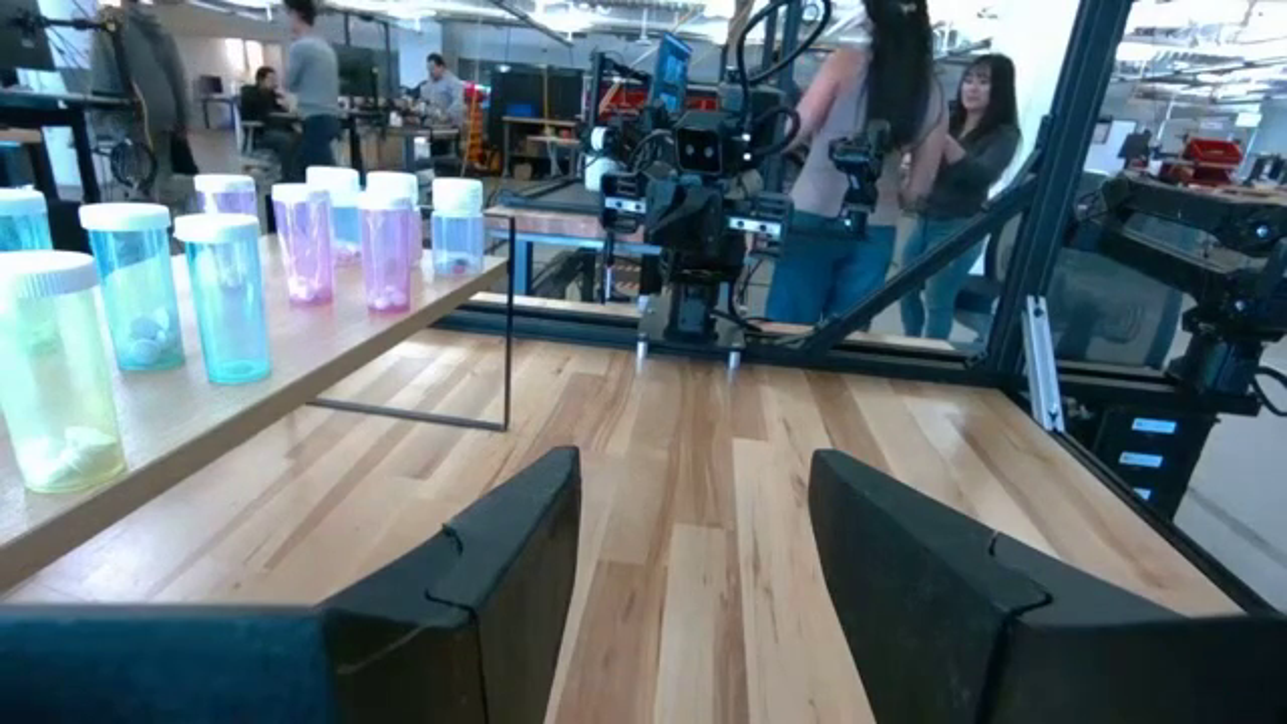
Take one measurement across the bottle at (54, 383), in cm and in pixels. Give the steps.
Actual span ≈ 6.6 cm
Endpoints: (36, 253), (70, 489)
Apparent span = sqrt((70 - 36)^2 + (489 - 253)^2) = 238 px
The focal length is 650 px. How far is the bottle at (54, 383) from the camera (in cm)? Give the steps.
Distance from the camera = focal length * actual span / apparent span = 650 * 6.6 / 238 = 18.0 cm
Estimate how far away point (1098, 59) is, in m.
0.618
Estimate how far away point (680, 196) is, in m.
0.623
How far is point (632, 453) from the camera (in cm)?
53.0
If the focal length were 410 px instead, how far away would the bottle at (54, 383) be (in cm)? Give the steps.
Distance from the camera = focal length * actual span / apparent span = 410 * 6.6 / 238 = 11.4 cm
